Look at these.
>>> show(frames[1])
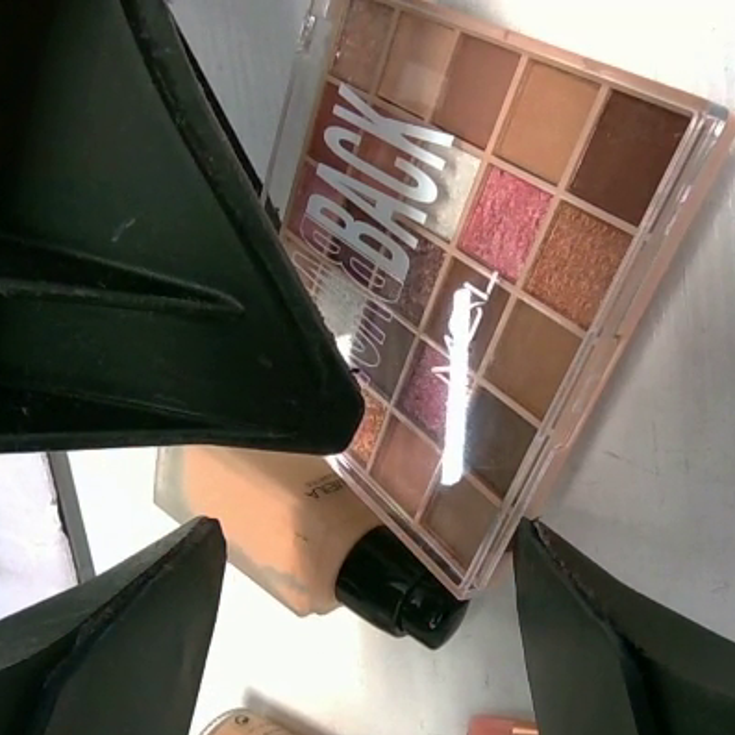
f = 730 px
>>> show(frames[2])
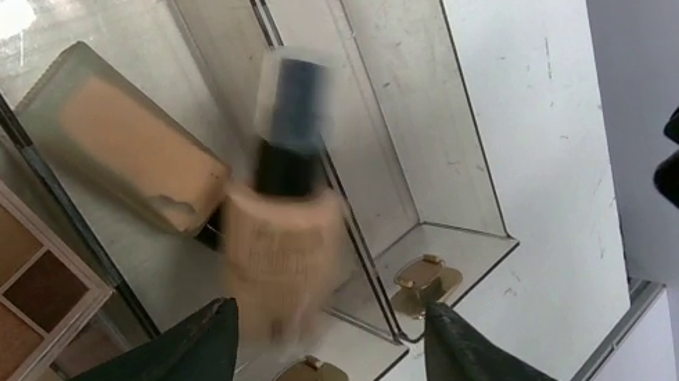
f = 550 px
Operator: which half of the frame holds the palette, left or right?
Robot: left
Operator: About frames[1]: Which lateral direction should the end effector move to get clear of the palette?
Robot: left
